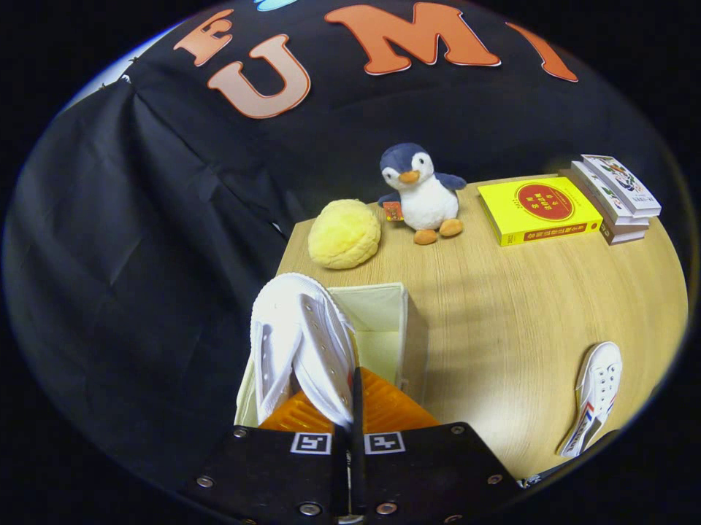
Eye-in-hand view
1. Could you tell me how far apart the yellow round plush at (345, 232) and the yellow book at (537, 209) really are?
Taking depth into account, the yellow round plush at (345, 232) and the yellow book at (537, 209) are 40.3cm apart.
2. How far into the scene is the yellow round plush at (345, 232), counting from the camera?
The camera depth at the yellow round plush at (345, 232) is 45.5cm.
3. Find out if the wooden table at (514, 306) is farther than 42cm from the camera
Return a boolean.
False
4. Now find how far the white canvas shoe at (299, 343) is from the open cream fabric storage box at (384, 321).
From the open cream fabric storage box at (384, 321) to the white canvas shoe at (299, 343) it is 23.8cm.
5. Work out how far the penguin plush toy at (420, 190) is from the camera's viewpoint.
The penguin plush toy at (420, 190) is at a depth of 41.9cm.
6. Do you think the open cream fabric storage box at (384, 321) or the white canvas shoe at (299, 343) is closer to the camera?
From the camera's viewpoint, the closer of the open cream fabric storage box at (384, 321) and the white canvas shoe at (299, 343) is the white canvas shoe.
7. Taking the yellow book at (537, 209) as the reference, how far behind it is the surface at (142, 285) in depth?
The depth offset of the surface at (142, 285) relative to the yellow book at (537, 209) is 18.0cm.
